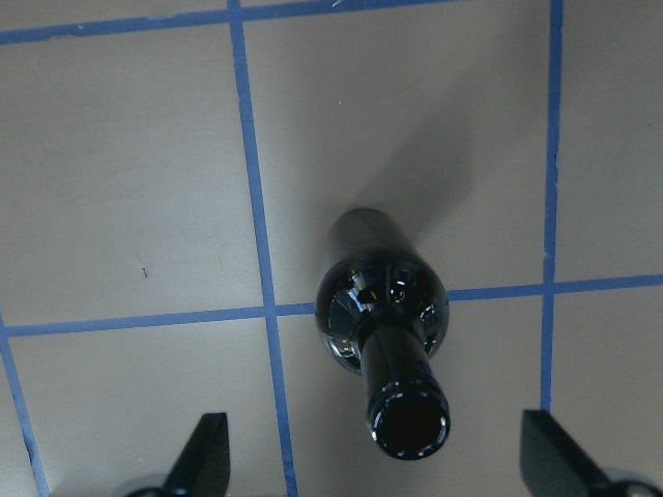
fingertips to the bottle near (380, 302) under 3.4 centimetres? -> Nope
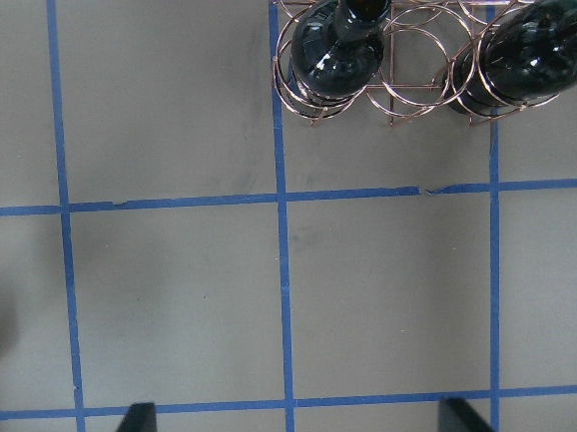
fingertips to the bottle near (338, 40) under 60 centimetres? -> Yep
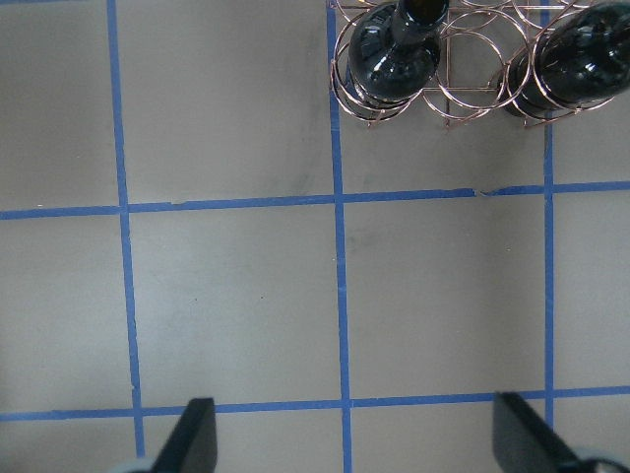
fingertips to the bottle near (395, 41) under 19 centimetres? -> Nope
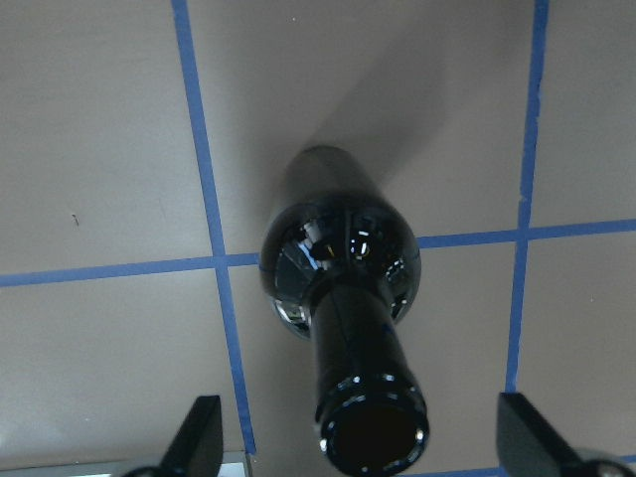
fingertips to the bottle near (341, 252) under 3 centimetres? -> Nope
